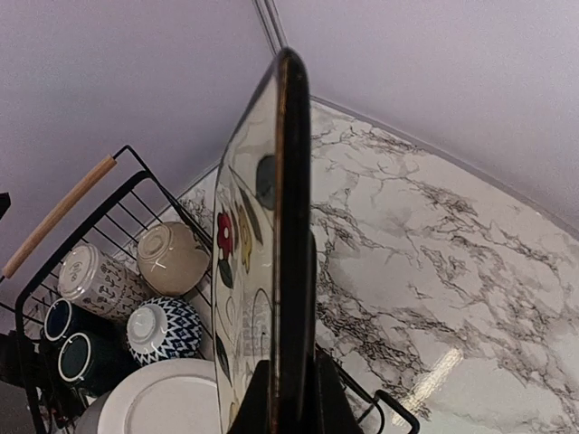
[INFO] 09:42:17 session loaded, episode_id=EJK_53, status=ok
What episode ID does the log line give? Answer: EJK_53
Quick one: depth of the point at 387,208? Answer: roughly 43.8 centimetres
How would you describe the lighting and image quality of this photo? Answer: The lighting is rather dim, and the image looks a little soft, with a bright reflection on the marbled surface.
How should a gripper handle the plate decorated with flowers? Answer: Grip it firmly but gently by the rim and keep it from knocking against other dishes.
What's the range from the camera to the point at 385,316? Answer: roughly 34.9 centimetres
What's the depth to the spot at 167,330? Answer: roughly 35.0 centimetres
Quick one: depth of the floral plate at 291,208? Answer: roughly 6.2 centimetres
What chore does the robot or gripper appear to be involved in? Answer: Handling dishes at a rack
